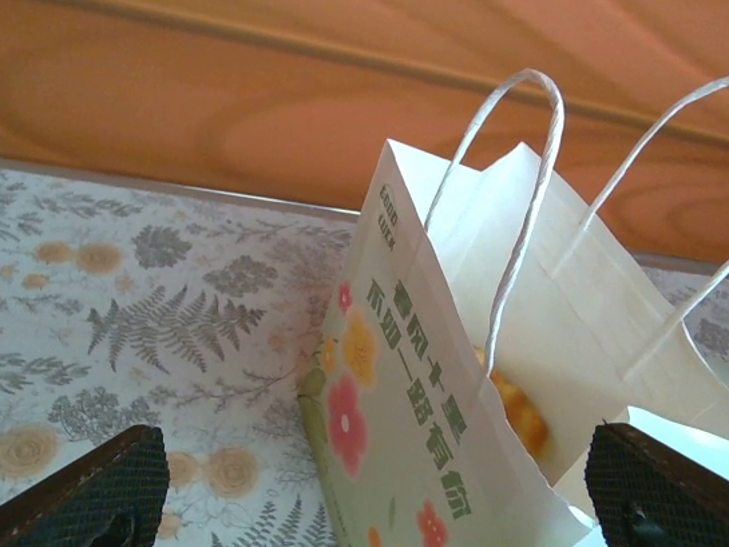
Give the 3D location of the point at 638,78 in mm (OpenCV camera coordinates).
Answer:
(317, -226, 595)

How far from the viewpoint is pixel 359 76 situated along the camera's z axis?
1.853 feet

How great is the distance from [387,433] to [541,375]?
0.105m

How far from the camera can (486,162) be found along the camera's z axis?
66.1 cm

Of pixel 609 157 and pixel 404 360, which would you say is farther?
pixel 609 157

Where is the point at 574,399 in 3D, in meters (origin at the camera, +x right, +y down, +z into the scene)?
(0.123, 0.074, 0.304)

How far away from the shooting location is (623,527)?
83mm

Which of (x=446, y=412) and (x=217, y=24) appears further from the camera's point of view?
(x=217, y=24)

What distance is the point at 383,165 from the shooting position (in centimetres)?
28.0

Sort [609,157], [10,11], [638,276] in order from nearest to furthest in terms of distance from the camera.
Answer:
[638,276], [10,11], [609,157]

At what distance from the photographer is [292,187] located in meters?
0.659

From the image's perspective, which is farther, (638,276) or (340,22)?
(340,22)

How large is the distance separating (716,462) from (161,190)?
0.574m

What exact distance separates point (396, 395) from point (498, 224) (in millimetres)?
138

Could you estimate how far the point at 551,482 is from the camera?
31.3cm

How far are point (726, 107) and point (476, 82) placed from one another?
1.066 ft

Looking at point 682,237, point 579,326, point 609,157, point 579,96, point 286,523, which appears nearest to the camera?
point 579,326

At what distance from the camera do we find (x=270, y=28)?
52.0cm

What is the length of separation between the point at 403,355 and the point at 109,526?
204 mm

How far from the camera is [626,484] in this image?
0.082 metres

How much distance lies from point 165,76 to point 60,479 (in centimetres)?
55.4

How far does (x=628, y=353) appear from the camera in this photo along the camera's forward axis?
26.6cm

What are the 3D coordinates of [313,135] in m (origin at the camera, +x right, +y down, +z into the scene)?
(-0.060, -0.161, 0.611)
